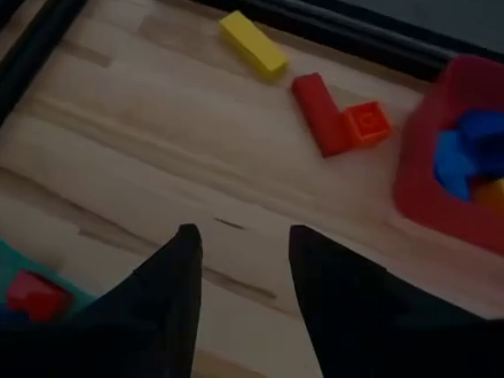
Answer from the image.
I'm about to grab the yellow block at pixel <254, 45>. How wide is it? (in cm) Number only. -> 2.9
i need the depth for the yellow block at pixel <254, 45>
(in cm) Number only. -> 34.0
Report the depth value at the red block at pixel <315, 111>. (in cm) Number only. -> 31.8
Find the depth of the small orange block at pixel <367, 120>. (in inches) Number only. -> 12.4
